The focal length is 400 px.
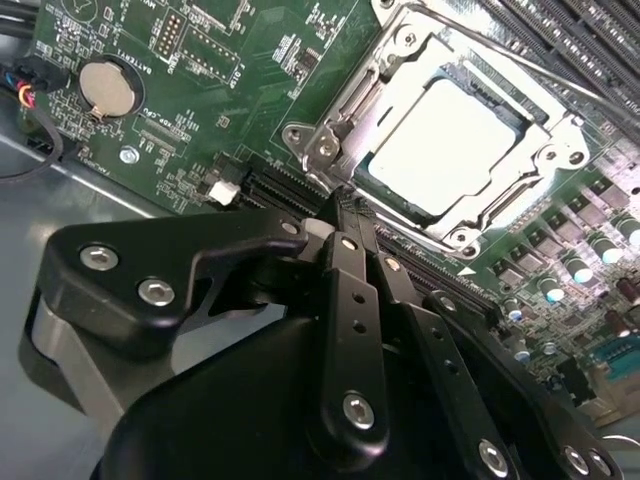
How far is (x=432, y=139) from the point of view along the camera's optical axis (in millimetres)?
143

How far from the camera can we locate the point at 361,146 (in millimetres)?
148

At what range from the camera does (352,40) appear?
0.134 metres

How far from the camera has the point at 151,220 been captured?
86mm

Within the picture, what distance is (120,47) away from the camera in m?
0.140

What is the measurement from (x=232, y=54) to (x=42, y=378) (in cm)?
11.4

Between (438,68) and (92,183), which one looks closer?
(438,68)

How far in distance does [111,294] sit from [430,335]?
6.7cm

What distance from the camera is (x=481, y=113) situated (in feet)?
0.450

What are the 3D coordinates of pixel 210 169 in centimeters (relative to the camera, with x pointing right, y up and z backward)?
(-4.5, 2.9, -16.5)

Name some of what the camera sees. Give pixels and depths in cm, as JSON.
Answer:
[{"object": "cpu cover", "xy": [560, 161], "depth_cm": 15.0}, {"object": "round silver coin battery", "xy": [105, 90], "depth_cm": 14.3}]

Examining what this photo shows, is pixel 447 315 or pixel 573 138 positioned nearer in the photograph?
pixel 447 315

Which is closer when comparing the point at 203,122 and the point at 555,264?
the point at 203,122

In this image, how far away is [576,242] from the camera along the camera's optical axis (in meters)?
0.174

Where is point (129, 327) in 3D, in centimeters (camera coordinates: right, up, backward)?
(-3.1, -1.5, -6.5)

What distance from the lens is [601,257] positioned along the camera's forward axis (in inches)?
6.60

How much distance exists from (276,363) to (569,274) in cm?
16.7

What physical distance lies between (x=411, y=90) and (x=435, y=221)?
56mm
